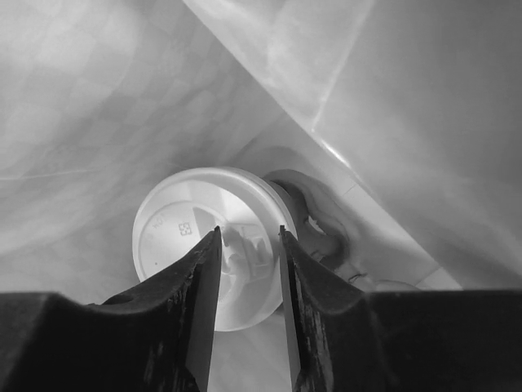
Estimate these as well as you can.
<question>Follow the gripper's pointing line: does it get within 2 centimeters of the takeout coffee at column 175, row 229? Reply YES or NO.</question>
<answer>NO</answer>
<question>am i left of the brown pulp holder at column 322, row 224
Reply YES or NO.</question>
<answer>YES</answer>
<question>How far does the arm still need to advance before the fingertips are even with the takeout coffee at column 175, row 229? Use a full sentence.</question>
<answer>Looking down the gripper's axis, the fingertips are behind the takeout coffee at column 175, row 229 by 1.1 centimeters.</answer>
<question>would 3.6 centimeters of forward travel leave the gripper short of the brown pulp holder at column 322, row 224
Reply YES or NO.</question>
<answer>YES</answer>
